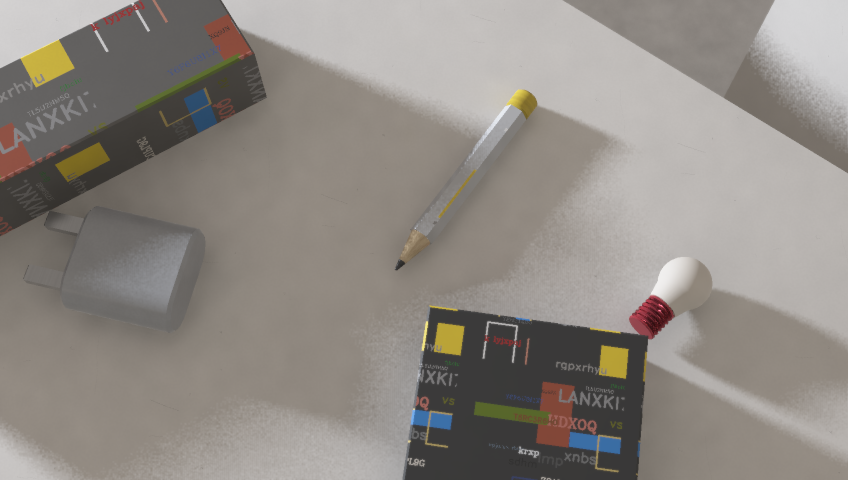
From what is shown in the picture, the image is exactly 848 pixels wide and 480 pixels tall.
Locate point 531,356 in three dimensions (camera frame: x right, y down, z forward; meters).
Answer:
(0.037, 0.040, 0.387)

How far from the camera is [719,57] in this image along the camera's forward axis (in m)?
1.034

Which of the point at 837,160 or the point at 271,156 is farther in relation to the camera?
the point at 837,160

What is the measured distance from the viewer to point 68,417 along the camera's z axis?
0.407m

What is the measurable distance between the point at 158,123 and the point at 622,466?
0.212m

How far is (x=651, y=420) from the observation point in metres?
0.406

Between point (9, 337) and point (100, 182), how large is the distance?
6.9 centimetres

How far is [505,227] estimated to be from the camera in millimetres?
433

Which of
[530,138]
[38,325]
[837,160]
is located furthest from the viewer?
[837,160]

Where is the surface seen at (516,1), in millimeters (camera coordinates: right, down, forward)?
(39, -100, 470)

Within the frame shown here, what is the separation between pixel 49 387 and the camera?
41.1cm

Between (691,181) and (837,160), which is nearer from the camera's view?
(691,181)

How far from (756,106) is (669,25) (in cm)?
46.9

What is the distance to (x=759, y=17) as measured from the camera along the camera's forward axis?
3.441 feet

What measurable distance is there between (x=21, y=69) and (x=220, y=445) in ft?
0.520

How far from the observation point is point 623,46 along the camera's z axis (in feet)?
1.515

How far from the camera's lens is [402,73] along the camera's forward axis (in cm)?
45.7
